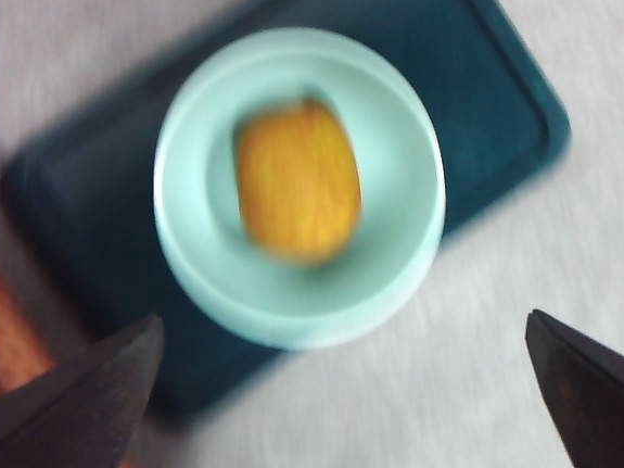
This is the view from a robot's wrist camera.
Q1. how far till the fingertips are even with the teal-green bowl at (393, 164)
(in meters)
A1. 0.136

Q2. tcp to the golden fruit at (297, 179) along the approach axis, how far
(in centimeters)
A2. 10.9

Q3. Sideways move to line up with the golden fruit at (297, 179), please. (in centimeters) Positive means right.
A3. -2.3

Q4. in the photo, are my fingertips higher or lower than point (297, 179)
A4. lower

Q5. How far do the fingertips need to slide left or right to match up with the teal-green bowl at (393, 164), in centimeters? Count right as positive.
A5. 2.2

